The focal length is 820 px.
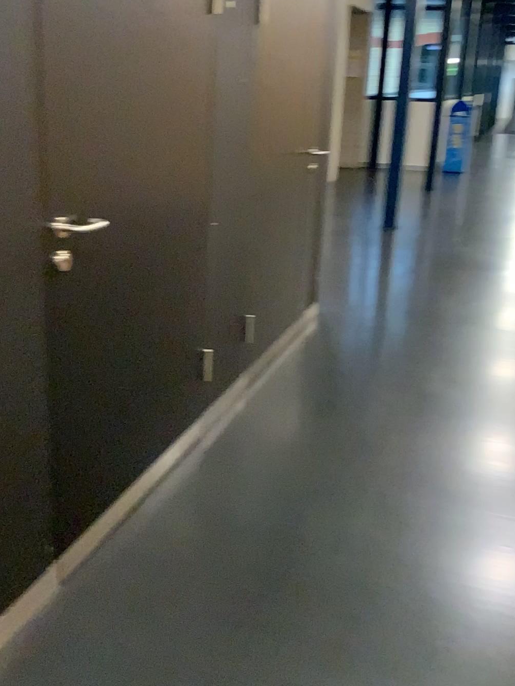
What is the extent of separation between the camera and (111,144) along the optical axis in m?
2.26

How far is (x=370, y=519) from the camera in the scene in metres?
2.75

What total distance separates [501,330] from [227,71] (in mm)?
2547

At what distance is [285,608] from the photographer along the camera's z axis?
2275mm

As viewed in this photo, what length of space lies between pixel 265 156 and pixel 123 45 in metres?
1.45

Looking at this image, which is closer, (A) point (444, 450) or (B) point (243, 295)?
(A) point (444, 450)

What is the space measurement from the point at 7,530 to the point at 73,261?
702 mm

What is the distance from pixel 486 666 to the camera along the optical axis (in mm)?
2077

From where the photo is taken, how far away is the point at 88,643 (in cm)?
209

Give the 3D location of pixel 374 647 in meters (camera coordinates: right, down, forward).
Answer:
(0.30, 0.79, 2.13)

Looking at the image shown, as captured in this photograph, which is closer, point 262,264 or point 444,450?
point 444,450

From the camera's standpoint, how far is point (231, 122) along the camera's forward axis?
10.1 ft

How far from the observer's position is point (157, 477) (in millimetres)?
2894

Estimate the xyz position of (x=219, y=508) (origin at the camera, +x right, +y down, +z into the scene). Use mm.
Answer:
(-128, 561, 2787)

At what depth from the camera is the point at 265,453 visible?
319cm

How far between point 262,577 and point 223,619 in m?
0.23

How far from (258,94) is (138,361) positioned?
142 centimetres

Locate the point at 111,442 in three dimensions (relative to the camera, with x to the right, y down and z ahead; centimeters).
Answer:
(-45, 31, 252)

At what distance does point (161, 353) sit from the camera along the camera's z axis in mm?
2804

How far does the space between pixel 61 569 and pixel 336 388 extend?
1843 mm
